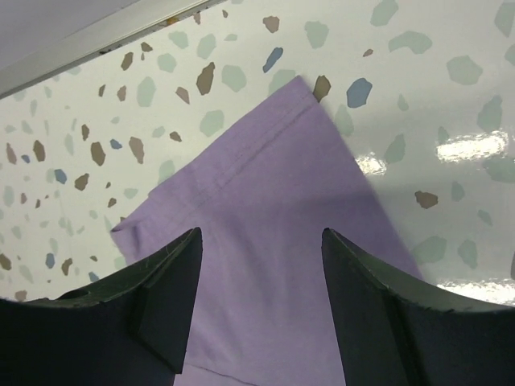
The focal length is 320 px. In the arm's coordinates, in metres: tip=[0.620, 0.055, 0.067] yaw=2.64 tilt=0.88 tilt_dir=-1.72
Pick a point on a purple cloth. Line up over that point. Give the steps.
Purple cloth: at (279, 178)
Going straight down, the gripper lands at: (290, 223)
Error right in the image: about -0.007 m
Error up in the image: about 0.027 m
Image right, in the arm's axes = (cos(yaw), sin(yaw)) = (cos(2.64), sin(2.64)) = (-0.877, 0.481)
Image up, in the arm's axes = (-sin(yaw), cos(yaw)) = (-0.481, -0.877)
Move = error right * image right + error up * image up = -0.007 * (-0.877, 0.481) + 0.027 * (-0.481, -0.877) = (-0.007, -0.027) m
New position = tip + move = (0.620, 0.055) + (-0.007, -0.027) = (0.613, 0.028) m
Distance to move = sqrt((-0.007)^2 + (-0.027)^2) = 0.028 m
Lined up before the move (within 0.02 m)? 0.028 >= 0.02, so no
